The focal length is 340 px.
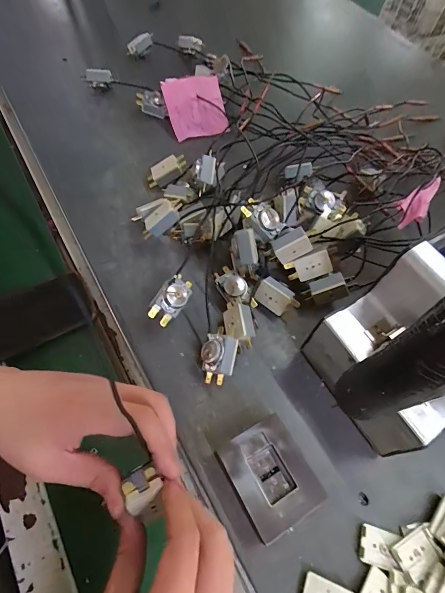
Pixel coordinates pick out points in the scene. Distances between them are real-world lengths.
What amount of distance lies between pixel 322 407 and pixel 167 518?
7.92 inches

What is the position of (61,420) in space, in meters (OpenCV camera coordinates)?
(-0.104, 0.079, 0.218)

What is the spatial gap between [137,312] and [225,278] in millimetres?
108

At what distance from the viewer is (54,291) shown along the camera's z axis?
16.04 inches

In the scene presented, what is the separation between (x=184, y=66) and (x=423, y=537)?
0.890m

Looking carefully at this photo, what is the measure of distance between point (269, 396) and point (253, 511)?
105mm

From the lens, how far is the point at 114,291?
40.7 centimetres

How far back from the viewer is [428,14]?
1.776 metres

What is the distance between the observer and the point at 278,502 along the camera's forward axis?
282mm

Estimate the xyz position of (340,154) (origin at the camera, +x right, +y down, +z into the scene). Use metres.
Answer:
(0.179, -0.215, 0.514)

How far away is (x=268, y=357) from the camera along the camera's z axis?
0.369 meters

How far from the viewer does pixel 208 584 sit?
184 mm

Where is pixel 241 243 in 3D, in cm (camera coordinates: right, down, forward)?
(2.1, -5.8, 37.3)

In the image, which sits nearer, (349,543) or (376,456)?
(349,543)

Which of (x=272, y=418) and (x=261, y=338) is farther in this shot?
(x=261, y=338)

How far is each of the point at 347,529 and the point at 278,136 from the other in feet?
1.534

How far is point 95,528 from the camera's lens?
397mm

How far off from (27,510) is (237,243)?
32.8 cm

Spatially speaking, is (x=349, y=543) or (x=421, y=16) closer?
(x=349, y=543)

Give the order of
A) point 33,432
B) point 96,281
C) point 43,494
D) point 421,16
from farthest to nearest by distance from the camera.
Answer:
point 421,16 → point 96,281 → point 43,494 → point 33,432

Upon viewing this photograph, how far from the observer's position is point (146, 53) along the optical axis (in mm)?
671

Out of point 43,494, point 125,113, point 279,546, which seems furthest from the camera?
point 125,113

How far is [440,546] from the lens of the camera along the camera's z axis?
285mm
